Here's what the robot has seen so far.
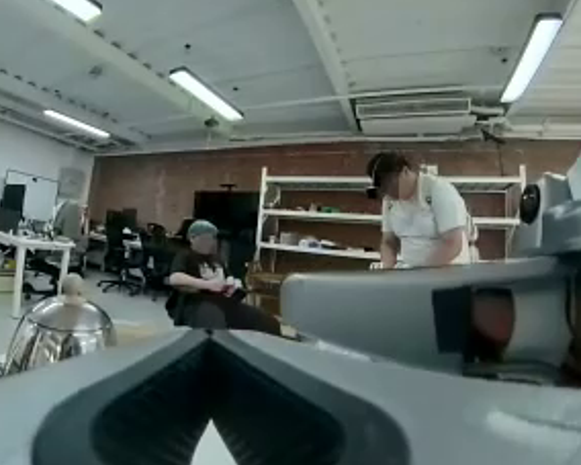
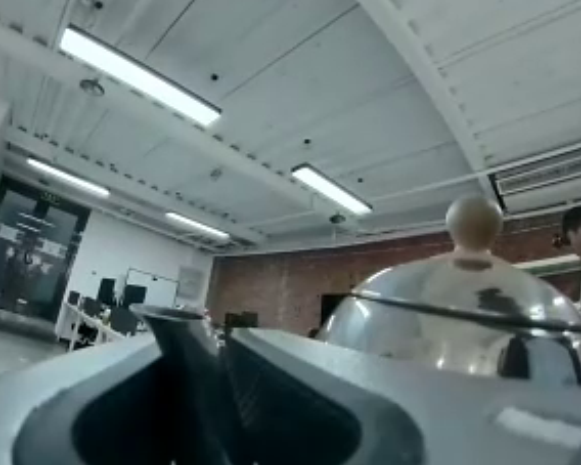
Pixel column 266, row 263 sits 5.54 m from the camera.
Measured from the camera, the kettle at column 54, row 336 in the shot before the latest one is 0.25 m away.
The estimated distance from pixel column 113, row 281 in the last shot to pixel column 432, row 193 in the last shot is 4.15 m.
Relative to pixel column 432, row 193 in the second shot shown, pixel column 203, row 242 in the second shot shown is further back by 1.18 m.
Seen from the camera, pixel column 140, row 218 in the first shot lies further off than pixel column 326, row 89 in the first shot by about 1.53 m.
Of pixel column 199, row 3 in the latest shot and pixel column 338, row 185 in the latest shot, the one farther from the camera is pixel column 338, row 185 in the latest shot.
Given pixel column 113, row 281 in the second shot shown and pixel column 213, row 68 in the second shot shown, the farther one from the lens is pixel column 113, row 281 in the second shot shown.
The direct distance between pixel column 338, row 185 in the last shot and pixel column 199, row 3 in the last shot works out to 2.04 m.
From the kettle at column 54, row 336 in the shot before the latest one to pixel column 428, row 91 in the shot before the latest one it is 3.74 m.
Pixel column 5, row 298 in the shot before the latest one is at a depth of 2.38 m.
